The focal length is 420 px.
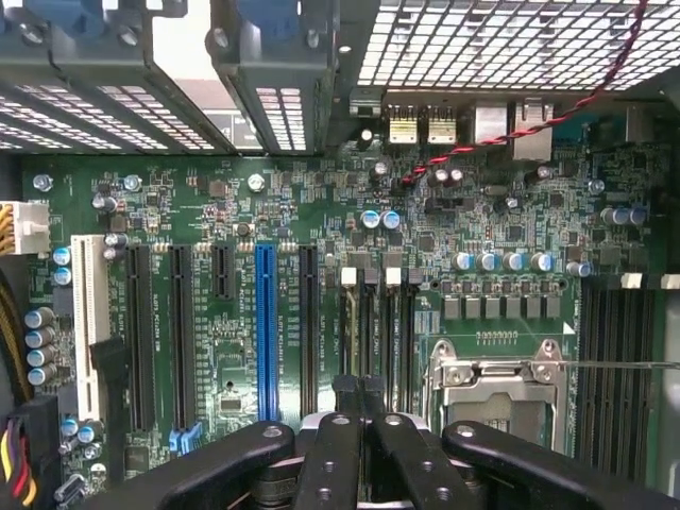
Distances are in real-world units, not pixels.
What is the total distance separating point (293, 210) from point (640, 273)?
0.591ft

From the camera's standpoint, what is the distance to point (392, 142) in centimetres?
19.0

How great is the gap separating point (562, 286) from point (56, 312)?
252 millimetres

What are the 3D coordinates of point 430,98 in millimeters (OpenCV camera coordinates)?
(39, -68, 175)

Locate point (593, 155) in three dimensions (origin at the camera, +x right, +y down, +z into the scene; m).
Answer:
(0.130, -0.054, 0.212)

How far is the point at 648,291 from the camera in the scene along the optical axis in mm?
214

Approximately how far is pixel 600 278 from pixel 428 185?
95 millimetres

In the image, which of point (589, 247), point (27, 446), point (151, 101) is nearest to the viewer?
point (151, 101)

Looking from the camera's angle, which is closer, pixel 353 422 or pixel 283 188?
pixel 353 422

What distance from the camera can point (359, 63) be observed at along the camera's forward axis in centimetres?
14.4

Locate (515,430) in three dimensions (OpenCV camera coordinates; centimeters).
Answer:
(9.2, 8.9, 21.6)

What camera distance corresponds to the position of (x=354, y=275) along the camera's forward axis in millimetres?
189

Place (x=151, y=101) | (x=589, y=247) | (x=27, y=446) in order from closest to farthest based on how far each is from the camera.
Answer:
(x=151, y=101)
(x=27, y=446)
(x=589, y=247)

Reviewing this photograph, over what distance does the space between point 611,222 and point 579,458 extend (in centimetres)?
12.5

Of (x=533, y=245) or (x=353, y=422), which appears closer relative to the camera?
(x=353, y=422)

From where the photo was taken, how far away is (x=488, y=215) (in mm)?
211

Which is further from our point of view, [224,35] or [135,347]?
[135,347]

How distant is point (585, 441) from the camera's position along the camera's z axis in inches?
8.62

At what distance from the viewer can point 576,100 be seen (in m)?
0.178

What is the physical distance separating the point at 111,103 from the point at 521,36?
123 millimetres

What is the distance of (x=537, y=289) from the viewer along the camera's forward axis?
21.2cm

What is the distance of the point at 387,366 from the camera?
0.690 ft

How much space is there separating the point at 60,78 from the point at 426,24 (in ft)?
0.318
